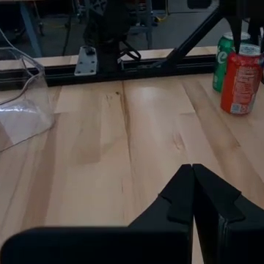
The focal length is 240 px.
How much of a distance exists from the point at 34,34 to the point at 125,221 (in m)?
2.690

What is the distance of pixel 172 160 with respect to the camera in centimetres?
37.0

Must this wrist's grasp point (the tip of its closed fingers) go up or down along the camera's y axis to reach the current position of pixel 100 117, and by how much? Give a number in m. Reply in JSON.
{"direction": "up", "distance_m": 0.048}

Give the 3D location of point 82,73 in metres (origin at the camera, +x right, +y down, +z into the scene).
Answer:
(-0.115, -0.139, 0.589)

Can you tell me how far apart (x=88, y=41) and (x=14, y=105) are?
9.32 inches

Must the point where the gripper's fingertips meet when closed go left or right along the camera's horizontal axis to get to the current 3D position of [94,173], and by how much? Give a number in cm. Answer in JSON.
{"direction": "left", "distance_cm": 8.1}

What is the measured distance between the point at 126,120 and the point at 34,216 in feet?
0.727

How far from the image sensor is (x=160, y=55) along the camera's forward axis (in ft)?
2.256

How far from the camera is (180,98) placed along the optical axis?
0.508 metres

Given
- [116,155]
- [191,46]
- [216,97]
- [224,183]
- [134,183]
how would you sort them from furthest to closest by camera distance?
[191,46] → [216,97] → [116,155] → [134,183] → [224,183]

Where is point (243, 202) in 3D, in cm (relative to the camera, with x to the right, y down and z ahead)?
(3.2, 2.0, 6.5)

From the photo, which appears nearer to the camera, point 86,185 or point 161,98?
point 86,185

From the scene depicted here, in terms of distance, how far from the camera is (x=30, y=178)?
37.2 centimetres

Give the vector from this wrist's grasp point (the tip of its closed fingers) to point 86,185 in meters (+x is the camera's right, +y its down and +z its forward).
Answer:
(-0.089, 0.056, 0.243)

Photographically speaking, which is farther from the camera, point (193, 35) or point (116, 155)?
point (193, 35)

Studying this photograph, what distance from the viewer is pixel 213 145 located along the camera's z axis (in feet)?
1.265

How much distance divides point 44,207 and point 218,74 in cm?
40.5

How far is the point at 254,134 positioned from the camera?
39.7cm

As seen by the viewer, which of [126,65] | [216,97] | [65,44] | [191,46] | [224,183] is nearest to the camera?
[224,183]

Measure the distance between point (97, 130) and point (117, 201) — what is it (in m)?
0.162

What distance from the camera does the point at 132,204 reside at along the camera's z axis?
316 millimetres

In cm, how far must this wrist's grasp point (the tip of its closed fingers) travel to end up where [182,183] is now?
2.7

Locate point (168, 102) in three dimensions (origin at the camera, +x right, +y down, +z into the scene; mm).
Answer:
(78, -63, 501)

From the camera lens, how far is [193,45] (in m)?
0.552

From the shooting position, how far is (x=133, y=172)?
0.359m

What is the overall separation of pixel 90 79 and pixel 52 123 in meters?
0.168

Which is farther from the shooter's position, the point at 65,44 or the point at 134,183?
the point at 65,44
